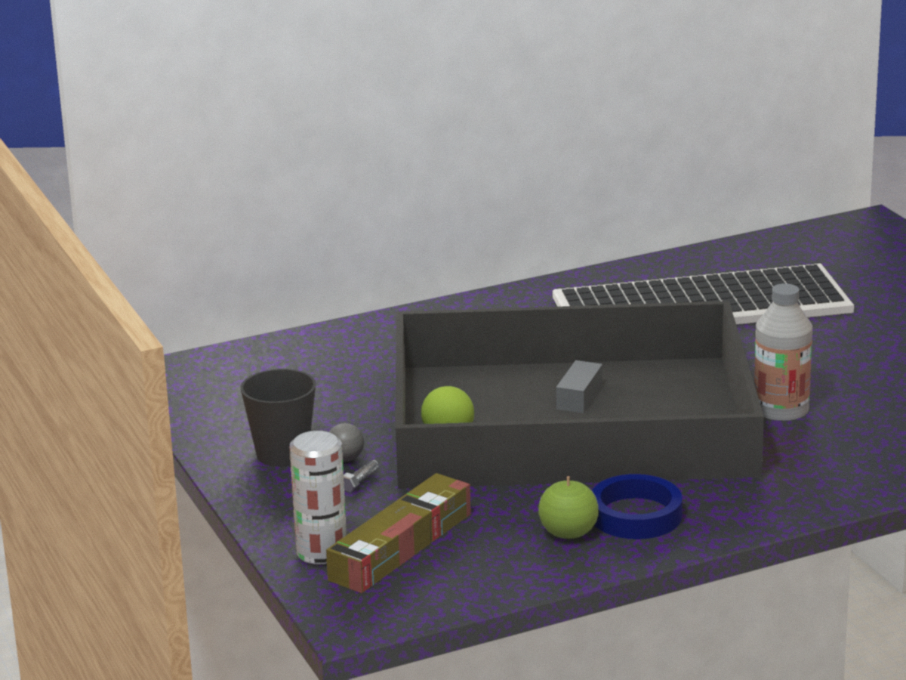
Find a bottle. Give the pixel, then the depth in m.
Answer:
[783,357], 2.655 m

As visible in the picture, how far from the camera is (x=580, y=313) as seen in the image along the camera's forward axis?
2.80 m

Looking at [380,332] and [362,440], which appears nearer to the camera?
[362,440]

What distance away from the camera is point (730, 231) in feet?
10.60

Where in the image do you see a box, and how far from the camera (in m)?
[398,533], 2.408 m

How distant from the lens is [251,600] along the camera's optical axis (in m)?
3.14

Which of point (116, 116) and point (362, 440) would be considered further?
point (116, 116)

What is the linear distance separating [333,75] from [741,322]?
0.59 meters

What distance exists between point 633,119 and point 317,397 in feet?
2.05

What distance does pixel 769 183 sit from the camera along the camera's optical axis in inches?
126.96

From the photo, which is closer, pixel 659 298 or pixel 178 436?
pixel 178 436

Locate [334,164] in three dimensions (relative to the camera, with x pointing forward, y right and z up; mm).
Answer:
(2935, -148, 220)

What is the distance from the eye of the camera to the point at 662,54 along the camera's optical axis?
307.1cm

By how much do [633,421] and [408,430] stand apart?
243mm

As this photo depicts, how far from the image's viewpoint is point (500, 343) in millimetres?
2819

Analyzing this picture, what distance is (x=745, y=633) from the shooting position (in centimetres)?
353.5

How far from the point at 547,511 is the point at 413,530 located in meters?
0.14

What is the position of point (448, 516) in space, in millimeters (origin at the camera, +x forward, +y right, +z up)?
(2476, -5, -187)

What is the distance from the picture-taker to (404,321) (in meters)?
2.80
